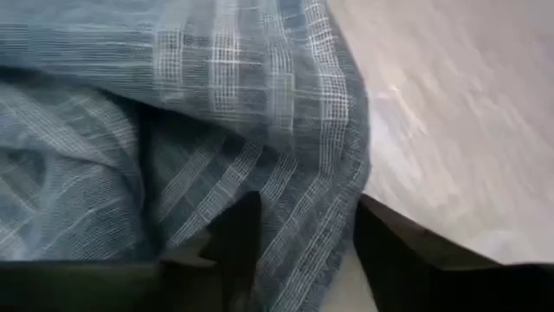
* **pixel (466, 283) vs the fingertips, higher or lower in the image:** lower
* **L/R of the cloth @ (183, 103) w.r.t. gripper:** left
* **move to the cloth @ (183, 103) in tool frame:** left by 4.5 cm; up by 3.8 cm; forward by 0.5 cm
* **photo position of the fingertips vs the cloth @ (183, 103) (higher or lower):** lower
